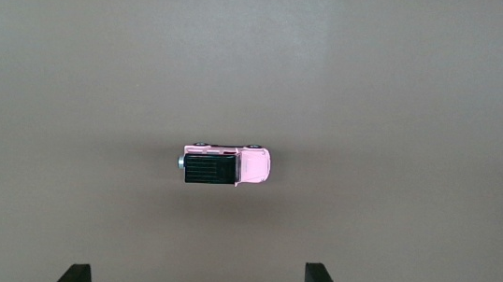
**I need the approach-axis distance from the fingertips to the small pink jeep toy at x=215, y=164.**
around 13.2 in

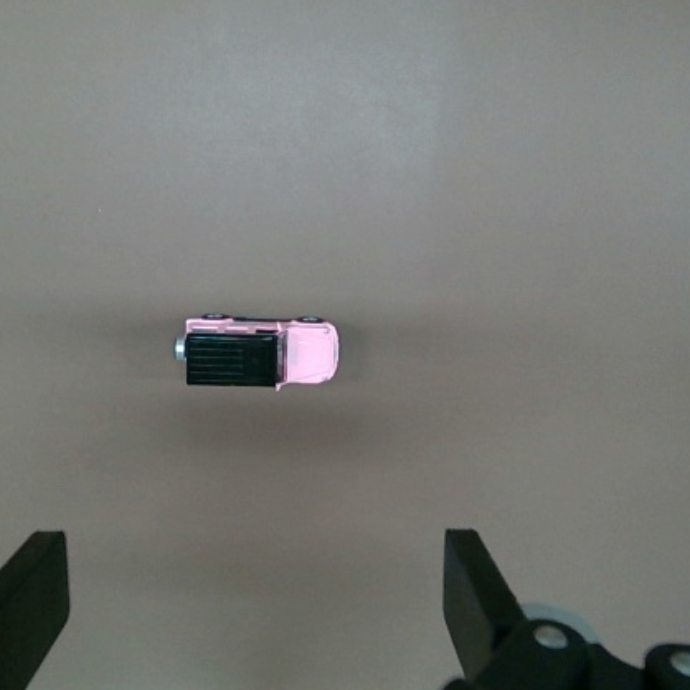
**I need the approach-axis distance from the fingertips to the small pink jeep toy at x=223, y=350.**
around 13.1 in

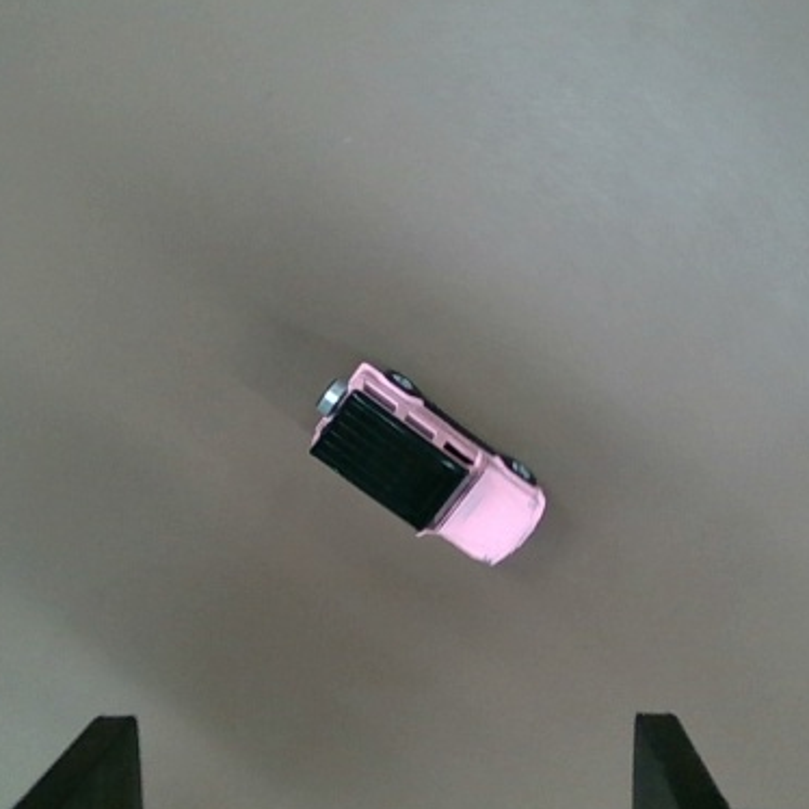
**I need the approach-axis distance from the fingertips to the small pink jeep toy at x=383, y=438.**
around 9.9 in

